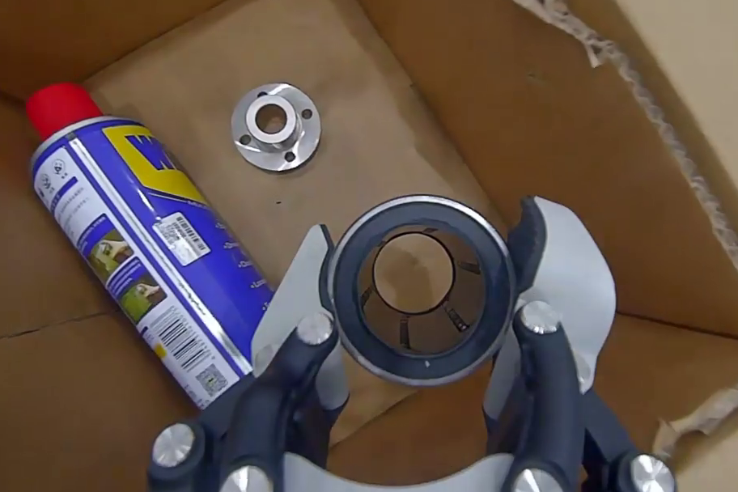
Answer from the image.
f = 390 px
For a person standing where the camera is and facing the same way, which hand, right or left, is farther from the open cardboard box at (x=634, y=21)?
Left.
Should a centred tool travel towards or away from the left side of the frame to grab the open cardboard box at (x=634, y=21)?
Away from.
